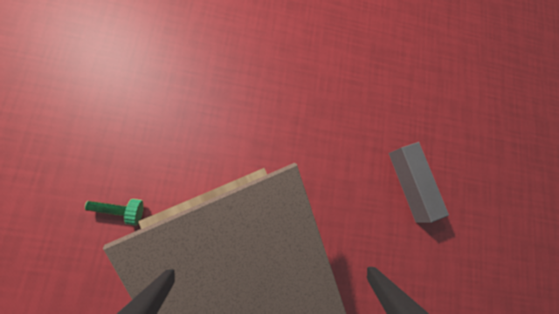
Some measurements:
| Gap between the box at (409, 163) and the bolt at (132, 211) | 8.5 inches |
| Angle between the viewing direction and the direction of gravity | 15° |
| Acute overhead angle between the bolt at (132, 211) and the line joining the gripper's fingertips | 8° |
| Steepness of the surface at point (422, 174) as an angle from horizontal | 0° |
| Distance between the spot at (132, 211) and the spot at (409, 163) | 8.8 inches |
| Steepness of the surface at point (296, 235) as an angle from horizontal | 24° |
